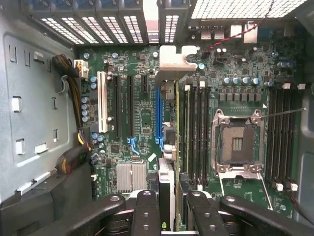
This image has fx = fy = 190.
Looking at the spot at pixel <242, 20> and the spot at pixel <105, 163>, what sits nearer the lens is the spot at pixel <242, 20>.
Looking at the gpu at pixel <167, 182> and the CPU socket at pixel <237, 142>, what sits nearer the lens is the gpu.
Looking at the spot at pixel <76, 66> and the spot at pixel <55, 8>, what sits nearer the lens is the spot at pixel <55, 8>.
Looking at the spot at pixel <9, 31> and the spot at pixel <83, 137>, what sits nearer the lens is the spot at pixel <9, 31>.
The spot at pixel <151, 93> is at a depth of 0.281 m.
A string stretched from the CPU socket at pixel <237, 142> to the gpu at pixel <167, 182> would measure 0.193 m.
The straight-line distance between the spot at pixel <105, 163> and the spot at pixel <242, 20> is 0.269 m.
